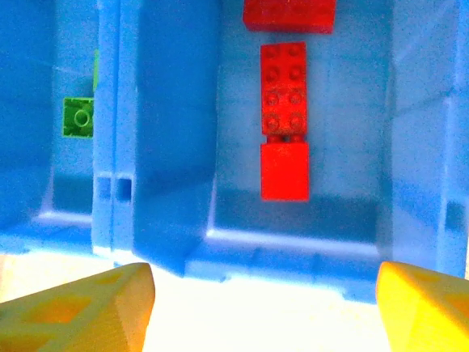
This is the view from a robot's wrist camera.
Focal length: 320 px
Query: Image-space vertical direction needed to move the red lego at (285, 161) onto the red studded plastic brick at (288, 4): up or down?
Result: Up.
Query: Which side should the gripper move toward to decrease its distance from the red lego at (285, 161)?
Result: Right.
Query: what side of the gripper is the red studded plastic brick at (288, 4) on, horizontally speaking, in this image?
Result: Right.
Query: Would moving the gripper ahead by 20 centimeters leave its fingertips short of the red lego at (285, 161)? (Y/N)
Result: N.
